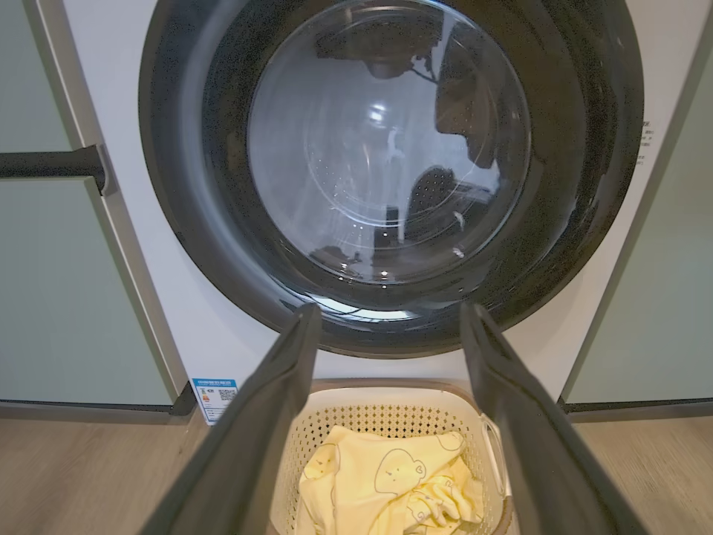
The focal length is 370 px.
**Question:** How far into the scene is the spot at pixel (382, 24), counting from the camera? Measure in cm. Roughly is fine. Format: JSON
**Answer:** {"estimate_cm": 32}

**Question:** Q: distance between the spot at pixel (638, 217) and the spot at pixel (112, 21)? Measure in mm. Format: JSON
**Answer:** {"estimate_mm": 580}

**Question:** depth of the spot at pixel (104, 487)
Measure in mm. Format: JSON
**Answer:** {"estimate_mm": 604}

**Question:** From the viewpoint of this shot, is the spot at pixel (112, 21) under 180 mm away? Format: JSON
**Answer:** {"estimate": false}

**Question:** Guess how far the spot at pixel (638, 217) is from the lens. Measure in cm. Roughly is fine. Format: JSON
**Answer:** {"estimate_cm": 40}

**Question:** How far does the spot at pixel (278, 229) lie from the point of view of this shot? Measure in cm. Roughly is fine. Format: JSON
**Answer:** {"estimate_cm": 44}

